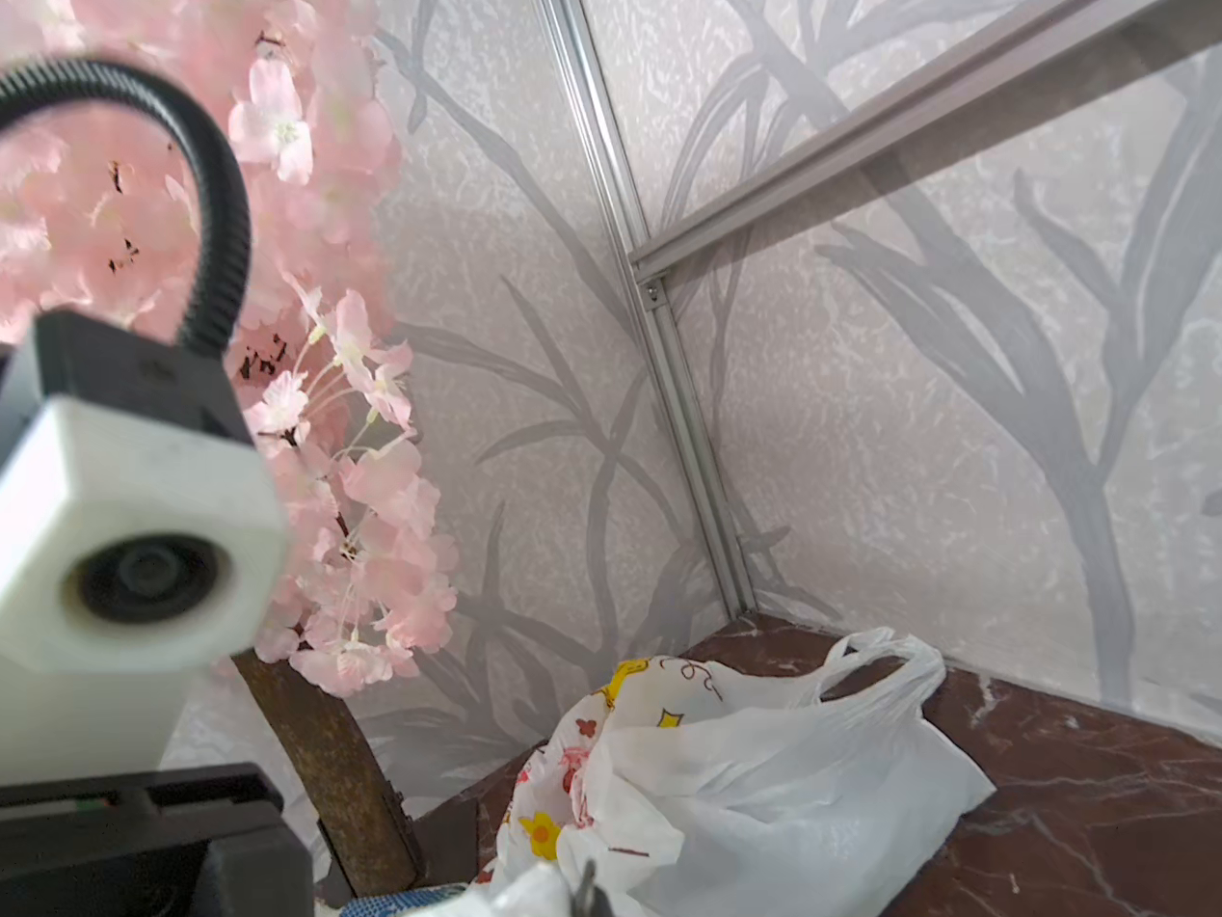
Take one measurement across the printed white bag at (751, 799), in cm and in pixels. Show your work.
Physical size ≈ 22.2 cm
Endpoints: (615, 674), (877, 915)
Apparent size = √((877 - 615)² + (915 - 674)²) = 356 px
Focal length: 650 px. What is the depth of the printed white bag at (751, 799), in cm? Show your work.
Distance from the camera = focal length × physical size / apparent size = 650 × 22.2 / 356 = 40.5 cm
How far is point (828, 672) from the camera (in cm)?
52.0
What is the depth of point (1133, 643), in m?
0.433
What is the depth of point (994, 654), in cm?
52.9
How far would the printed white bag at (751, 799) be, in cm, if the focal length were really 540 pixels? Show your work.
Distance from the camera = focal length × physical size / apparent size = 540 × 22.2 / 356 = 33.7 cm
